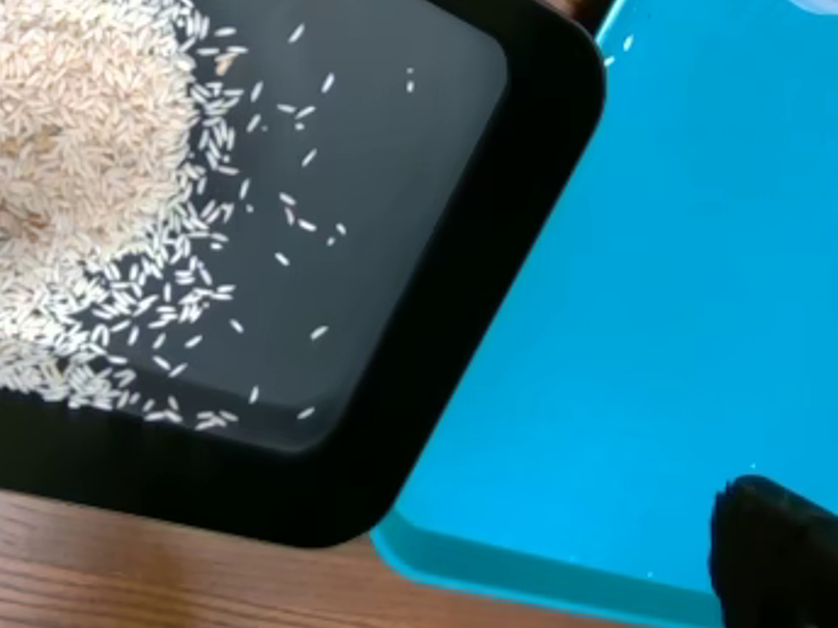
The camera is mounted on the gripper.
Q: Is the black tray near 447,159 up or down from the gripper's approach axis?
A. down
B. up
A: A. down
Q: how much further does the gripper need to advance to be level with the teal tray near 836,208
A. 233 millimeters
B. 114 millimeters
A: A. 233 millimeters
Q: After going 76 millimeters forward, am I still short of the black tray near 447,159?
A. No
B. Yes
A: B. Yes
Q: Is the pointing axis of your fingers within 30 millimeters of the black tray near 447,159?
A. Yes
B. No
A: B. No
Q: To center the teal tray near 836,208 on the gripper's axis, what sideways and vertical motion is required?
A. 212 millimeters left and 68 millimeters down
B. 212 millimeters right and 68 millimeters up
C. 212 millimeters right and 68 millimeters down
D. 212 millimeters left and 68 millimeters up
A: C. 212 millimeters right and 68 millimeters down
